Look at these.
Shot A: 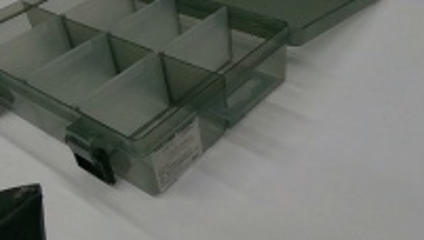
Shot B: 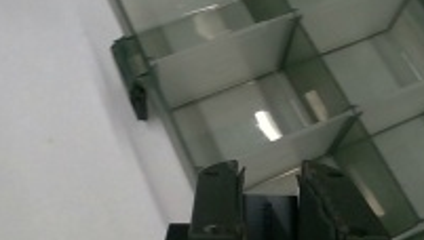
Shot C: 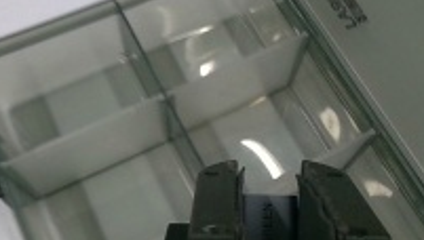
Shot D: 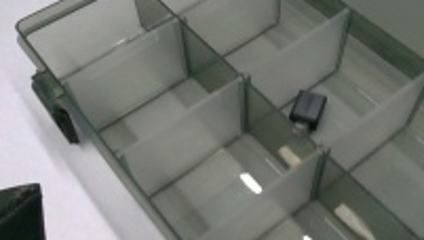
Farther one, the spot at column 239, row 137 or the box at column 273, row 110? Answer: the spot at column 239, row 137
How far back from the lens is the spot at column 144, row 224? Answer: 8.1 inches
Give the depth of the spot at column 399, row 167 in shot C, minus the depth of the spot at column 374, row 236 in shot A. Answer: -1.4 inches
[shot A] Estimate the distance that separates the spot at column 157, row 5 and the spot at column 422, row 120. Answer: 7.4 inches
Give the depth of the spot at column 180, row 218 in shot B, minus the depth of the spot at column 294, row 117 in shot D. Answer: -1.2 inches
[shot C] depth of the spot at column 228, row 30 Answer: 9.2 inches
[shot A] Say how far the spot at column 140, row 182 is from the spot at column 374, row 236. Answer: 4.7 inches
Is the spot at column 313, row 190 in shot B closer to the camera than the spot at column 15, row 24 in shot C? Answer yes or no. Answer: yes
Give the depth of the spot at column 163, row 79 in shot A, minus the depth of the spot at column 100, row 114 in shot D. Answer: 2.1 inches
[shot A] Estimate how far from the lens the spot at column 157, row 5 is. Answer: 12.8 inches
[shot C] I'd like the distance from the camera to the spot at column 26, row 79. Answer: 7.9 inches
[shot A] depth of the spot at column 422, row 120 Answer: 10.2 inches
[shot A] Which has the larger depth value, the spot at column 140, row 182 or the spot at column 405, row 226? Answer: the spot at column 140, row 182
